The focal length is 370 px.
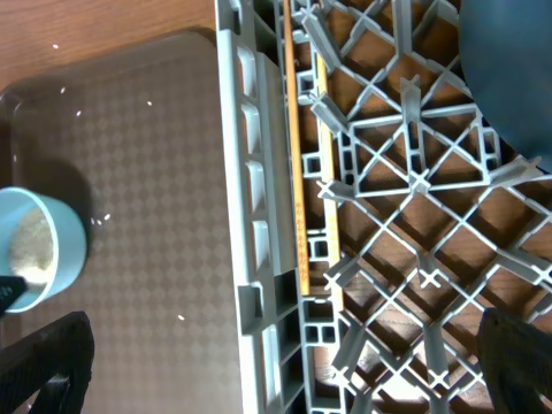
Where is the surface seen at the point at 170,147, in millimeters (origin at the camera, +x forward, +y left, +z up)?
(360, 100, 57)

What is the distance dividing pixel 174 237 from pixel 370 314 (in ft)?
0.625

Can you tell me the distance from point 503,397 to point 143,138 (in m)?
0.359

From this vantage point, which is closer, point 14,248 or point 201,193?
point 201,193

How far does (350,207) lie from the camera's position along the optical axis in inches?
11.76

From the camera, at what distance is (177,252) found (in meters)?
0.354

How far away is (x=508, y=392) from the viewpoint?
0.082 metres

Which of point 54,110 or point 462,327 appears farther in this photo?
point 54,110

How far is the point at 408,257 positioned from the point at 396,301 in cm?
3.6

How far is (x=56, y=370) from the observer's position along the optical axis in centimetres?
8.5

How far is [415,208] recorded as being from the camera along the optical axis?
0.280m

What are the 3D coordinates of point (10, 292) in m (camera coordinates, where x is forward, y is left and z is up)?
(0.345, 0.241, -0.078)

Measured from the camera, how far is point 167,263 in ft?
1.174

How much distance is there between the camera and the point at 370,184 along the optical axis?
289 mm

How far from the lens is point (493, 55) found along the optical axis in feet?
0.643

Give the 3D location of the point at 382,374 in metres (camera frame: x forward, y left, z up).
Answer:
(0.287, -0.083, -0.130)

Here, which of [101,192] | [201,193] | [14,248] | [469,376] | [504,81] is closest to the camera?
[504,81]

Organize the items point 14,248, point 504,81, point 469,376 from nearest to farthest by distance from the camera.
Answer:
point 504,81, point 469,376, point 14,248

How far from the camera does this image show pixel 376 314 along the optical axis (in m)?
0.276

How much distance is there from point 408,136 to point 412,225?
0.068 m

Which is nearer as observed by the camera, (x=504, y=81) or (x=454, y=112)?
(x=504, y=81)

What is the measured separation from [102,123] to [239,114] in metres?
0.219

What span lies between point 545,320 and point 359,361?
0.442 ft
